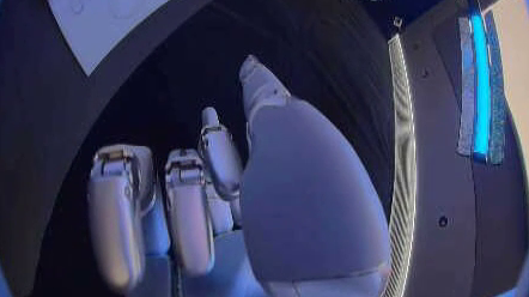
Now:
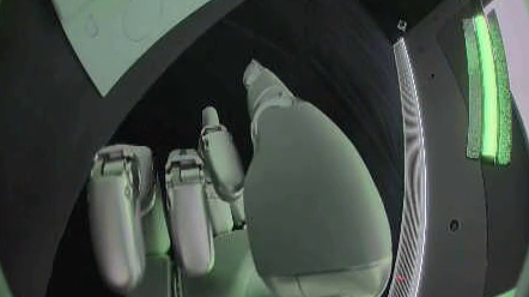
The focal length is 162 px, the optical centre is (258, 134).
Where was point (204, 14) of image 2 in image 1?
out of view
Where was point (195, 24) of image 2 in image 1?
[184, 5]
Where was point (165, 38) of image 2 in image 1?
[153, 18]
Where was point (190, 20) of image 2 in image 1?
[179, 1]
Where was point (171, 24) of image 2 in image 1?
[159, 3]
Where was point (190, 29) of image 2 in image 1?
[179, 9]
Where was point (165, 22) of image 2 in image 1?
[153, 0]
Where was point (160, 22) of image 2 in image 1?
[148, 0]
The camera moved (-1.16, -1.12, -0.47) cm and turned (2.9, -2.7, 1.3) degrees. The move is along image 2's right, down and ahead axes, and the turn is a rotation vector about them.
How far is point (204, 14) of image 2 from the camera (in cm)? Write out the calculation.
Match in image 1: out of view, so can't triangulate
Depth ≈ 30.2 cm
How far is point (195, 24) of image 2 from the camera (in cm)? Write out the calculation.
Match in image 1: (184, 5)
Lens distortion: too large to triangulate
Depth ≈ 29.6 cm
